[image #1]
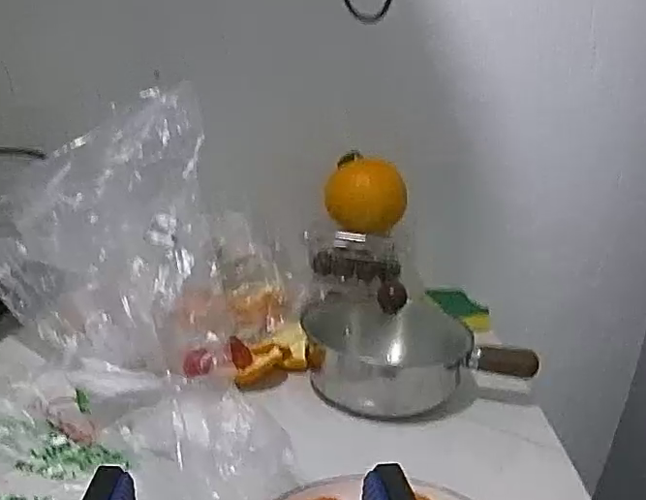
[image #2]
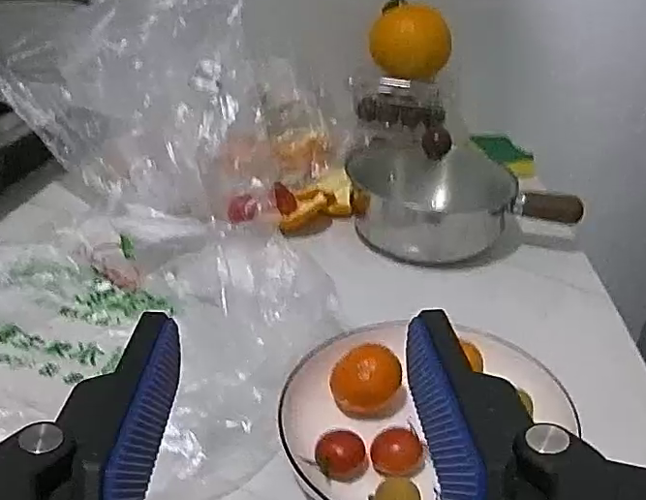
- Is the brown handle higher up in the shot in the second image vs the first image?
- yes
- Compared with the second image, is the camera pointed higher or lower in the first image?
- higher
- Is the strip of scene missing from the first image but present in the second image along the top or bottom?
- bottom
